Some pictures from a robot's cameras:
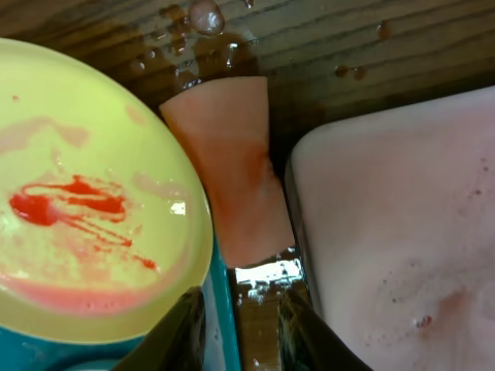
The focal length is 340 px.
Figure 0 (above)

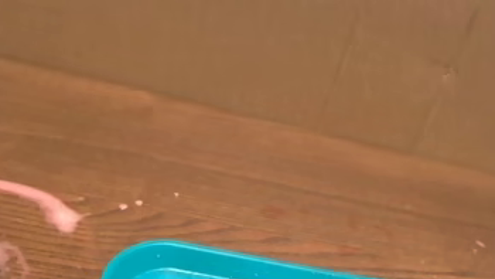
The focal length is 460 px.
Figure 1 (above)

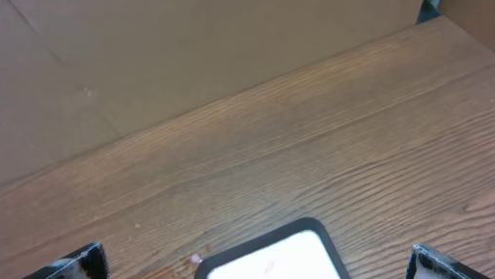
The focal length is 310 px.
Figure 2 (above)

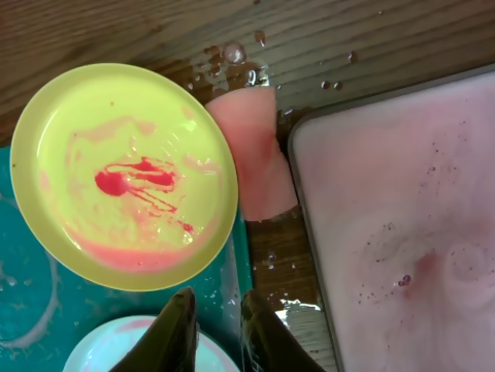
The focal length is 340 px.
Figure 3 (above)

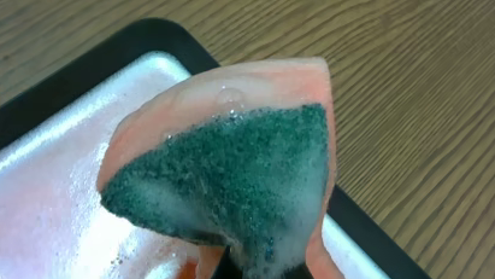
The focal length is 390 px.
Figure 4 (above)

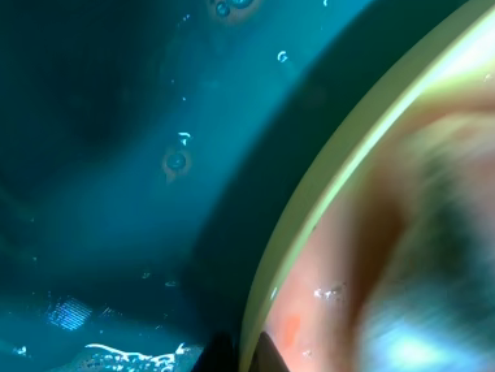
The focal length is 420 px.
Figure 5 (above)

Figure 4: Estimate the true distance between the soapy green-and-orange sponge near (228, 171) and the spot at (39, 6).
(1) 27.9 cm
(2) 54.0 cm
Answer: (1)
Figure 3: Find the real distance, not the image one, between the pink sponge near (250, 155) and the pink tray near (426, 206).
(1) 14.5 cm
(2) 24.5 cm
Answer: (1)
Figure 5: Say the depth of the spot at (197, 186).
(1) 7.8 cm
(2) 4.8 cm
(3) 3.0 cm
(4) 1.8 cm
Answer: (1)
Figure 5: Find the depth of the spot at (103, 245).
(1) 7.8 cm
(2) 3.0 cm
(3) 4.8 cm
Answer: (1)
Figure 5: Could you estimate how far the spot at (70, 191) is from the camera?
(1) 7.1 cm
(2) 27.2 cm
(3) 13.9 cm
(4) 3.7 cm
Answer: (1)
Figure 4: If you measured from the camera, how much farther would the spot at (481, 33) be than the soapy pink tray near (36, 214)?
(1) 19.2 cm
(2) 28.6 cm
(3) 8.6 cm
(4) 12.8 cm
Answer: (4)
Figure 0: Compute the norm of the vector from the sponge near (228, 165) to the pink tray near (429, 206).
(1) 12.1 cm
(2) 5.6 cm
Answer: (1)
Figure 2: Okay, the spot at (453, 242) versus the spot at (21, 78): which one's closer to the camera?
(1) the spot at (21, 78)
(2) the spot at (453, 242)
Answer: (2)
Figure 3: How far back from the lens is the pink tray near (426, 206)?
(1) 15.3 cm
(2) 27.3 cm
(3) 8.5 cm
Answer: (2)
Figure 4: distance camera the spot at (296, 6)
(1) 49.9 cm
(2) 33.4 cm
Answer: (2)
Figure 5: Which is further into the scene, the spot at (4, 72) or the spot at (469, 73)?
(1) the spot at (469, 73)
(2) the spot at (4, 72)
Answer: (1)
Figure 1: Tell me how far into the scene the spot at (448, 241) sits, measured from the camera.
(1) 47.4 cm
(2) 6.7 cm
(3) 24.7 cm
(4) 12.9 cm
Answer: (1)
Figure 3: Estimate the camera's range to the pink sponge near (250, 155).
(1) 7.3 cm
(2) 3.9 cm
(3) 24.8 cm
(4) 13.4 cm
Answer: (3)
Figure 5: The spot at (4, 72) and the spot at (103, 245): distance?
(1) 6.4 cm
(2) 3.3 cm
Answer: (2)
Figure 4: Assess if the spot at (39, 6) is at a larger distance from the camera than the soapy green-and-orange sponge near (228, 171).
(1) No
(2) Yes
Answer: (2)
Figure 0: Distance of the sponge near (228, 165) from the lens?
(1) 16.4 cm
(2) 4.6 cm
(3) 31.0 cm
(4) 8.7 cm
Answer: (1)
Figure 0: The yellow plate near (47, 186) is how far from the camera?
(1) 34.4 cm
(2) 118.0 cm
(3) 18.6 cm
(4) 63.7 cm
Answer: (3)
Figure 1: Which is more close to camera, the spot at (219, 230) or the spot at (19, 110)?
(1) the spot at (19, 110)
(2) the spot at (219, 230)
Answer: (2)
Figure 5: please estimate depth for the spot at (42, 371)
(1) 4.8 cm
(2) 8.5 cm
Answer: (2)
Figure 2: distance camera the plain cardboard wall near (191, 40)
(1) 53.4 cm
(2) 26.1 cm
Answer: (1)
